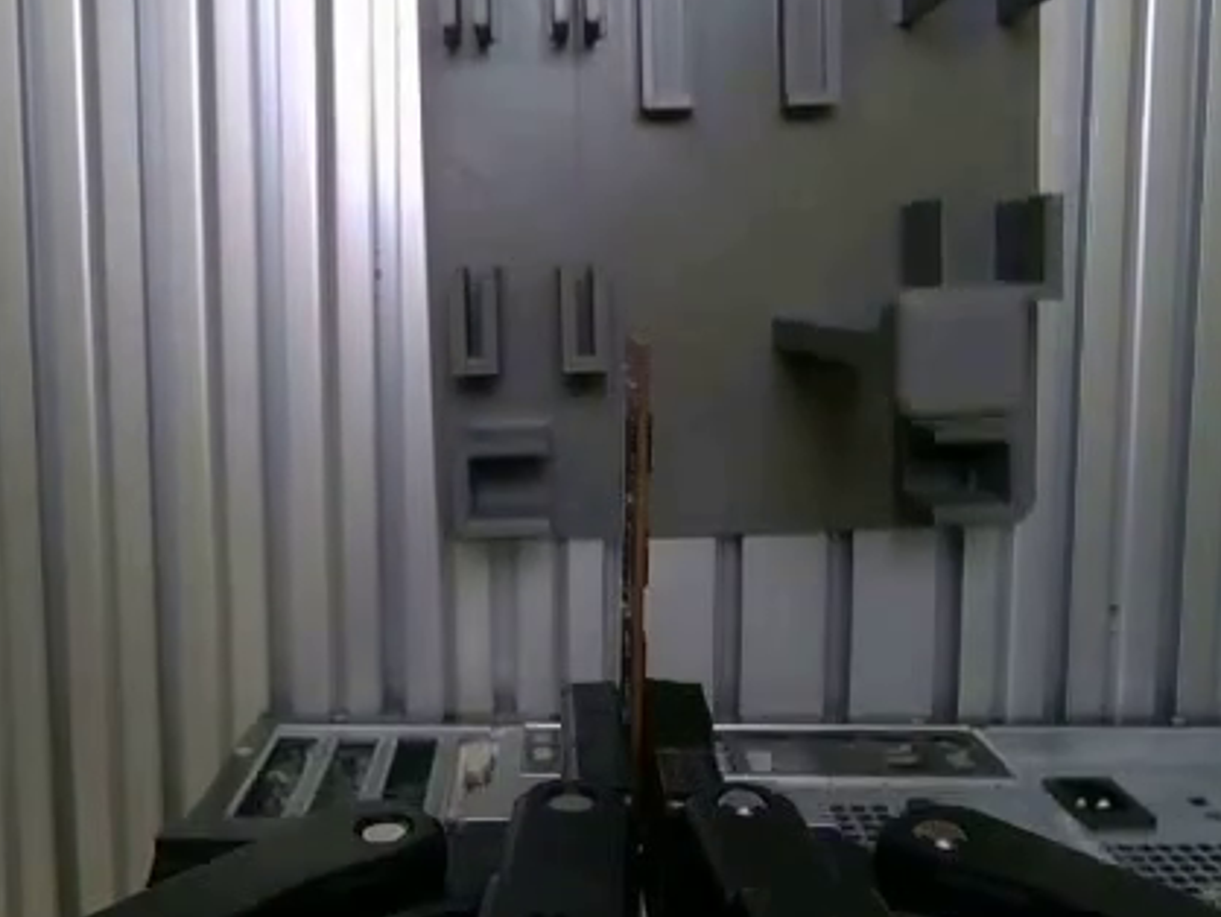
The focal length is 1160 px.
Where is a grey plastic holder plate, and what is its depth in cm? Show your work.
Pixel: (696, 91)
Opposite edges: (428, 218), (1035, 202)
Apparent size = √((1035 - 428)² + (218 - 202)²) = 607 px
True size ≈ 19.6 cm
Distance from the camera = focal length · true size / apparent size = 1160 · 19.6 / 607 = 37.5 cm
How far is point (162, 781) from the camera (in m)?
0.41
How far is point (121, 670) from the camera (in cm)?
40.8
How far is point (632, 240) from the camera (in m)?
0.39
